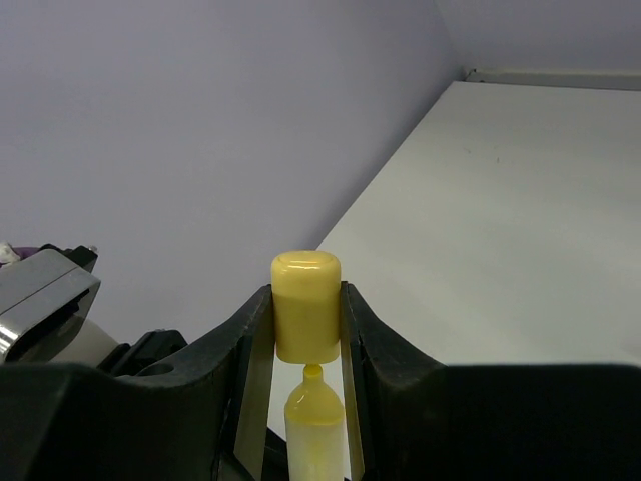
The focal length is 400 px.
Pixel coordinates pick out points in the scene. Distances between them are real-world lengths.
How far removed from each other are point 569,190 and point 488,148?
5.47 inches

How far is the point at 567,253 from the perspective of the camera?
0.409 m

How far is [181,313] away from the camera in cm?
59.4

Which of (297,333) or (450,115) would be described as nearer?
(297,333)

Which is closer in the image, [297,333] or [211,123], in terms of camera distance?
[297,333]

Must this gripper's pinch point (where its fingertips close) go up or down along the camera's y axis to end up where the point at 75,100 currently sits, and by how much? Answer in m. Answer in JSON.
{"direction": "up", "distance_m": 0.179}

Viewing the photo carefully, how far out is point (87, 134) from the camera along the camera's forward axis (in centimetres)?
45.5

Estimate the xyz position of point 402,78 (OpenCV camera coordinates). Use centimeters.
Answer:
(13.2, -27.4, 65.5)

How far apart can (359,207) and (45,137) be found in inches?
16.90

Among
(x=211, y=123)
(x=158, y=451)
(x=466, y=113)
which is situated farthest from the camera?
(x=466, y=113)

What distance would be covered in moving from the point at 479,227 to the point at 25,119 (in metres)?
0.531

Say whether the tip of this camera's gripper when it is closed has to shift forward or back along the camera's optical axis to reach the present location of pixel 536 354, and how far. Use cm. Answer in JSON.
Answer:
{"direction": "forward", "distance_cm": 22.4}

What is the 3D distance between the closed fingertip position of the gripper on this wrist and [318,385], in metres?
0.036

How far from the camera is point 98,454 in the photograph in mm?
37

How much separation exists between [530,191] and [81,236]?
1.816 feet

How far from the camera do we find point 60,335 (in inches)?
6.00

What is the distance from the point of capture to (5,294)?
0.417 feet

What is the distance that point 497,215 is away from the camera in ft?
1.591

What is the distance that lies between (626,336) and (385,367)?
37.0 centimetres

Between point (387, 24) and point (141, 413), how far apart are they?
67.7 cm

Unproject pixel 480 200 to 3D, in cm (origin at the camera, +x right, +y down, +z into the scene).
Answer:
(20.5, -5.5, 51.2)

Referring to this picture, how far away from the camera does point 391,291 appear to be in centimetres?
51.6

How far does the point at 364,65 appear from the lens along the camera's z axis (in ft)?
2.002

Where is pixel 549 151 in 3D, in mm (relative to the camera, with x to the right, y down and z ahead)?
(285, -115, 493)

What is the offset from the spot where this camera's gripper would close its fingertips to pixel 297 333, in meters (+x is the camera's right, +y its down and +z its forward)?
(-0.003, 0.012, -0.009)

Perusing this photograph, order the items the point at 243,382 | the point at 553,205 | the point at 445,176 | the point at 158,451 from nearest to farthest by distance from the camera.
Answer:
the point at 158,451 → the point at 243,382 → the point at 553,205 → the point at 445,176

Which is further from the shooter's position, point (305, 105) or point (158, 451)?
point (305, 105)
